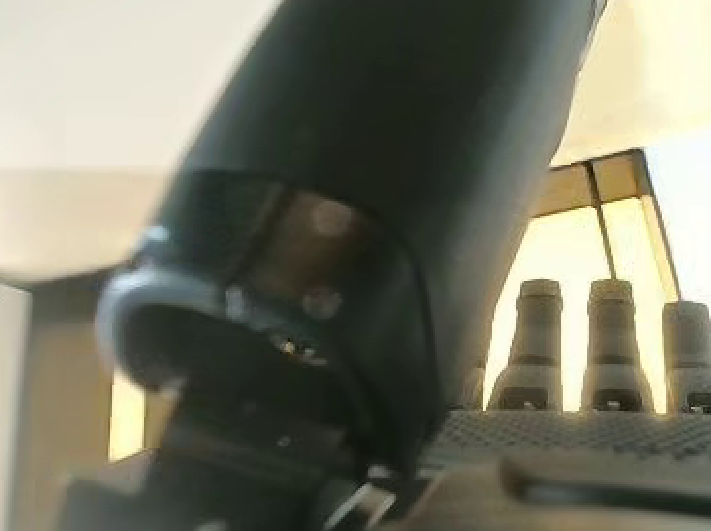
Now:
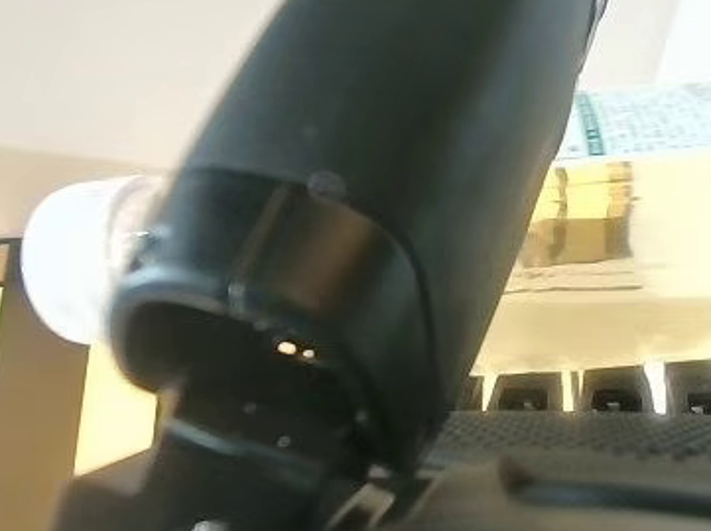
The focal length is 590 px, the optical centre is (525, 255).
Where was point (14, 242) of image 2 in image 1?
hidden
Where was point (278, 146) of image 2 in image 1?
on the gripper
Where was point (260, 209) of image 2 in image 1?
on the gripper
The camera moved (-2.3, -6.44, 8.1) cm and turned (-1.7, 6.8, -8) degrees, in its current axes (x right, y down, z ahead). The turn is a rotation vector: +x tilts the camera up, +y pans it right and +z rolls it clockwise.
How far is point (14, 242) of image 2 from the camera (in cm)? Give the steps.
Match in image 1: hidden, so can't triangulate
Depth ≈ 69.0 cm
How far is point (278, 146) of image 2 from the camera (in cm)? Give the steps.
Match in image 1: it moves with the camera, so can't triangulate
Depth ≈ 5.2 cm
